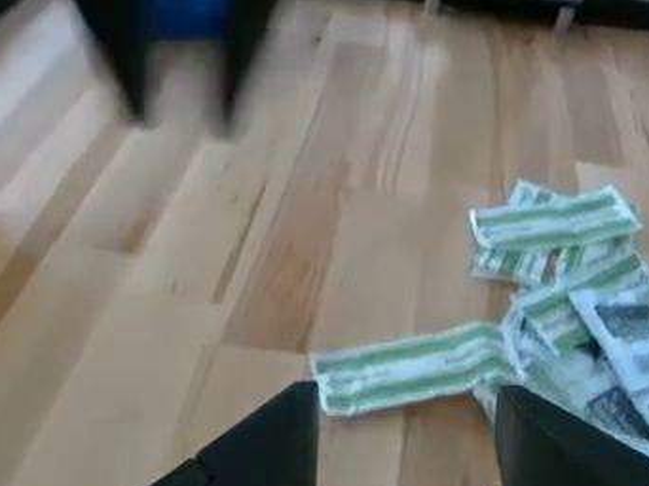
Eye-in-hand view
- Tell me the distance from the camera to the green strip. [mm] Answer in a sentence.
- The green strip appears at a camera distance of 263 mm.
